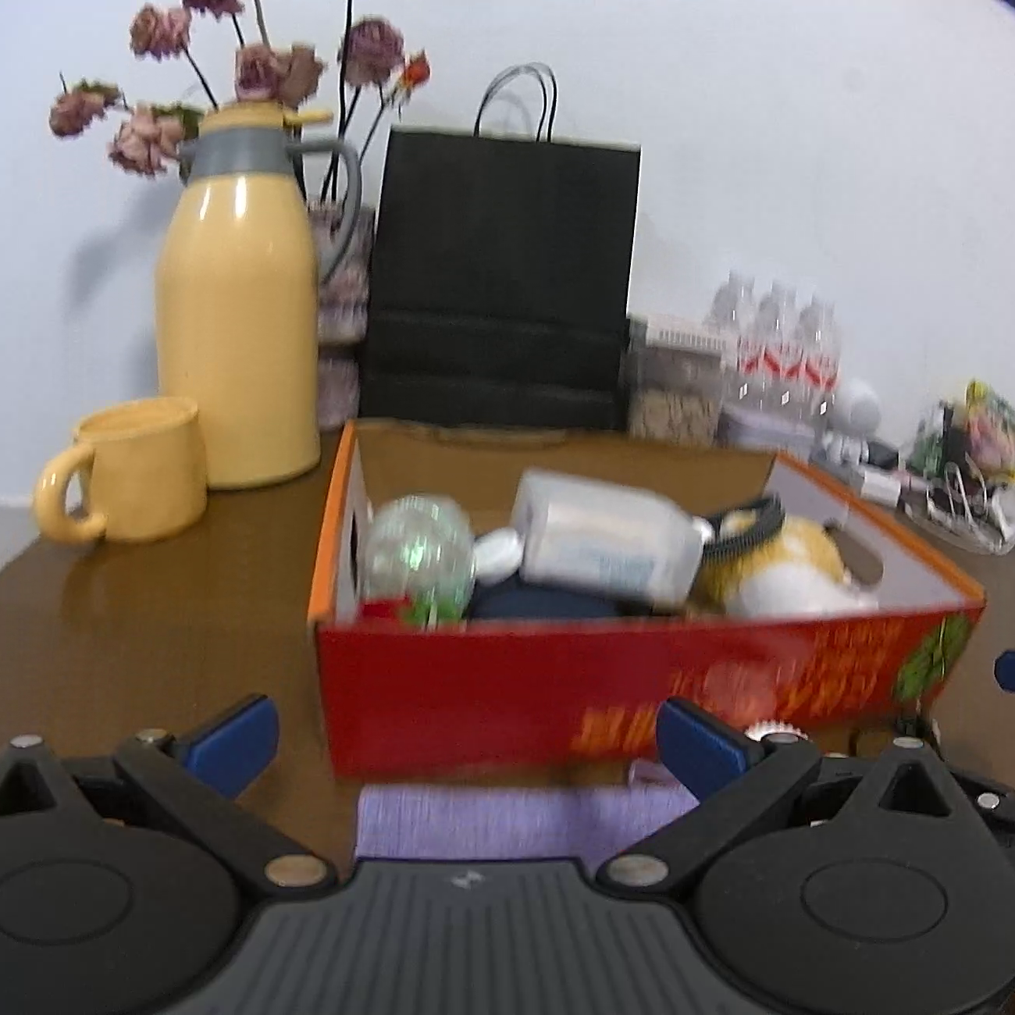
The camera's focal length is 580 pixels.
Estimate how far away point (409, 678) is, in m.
0.176
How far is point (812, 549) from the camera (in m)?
0.287
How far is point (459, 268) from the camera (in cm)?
51.6
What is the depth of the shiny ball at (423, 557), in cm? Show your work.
True span: about 5.0 cm
Edge pixels: (364, 554), (473, 561)
Span in pixels = sqrt((473 - 364)^2 + (561 - 554)^2) = 109 px
Distance = focal length * true span / span in pixels = 580 * 5.0 / 109 = 26.6 cm
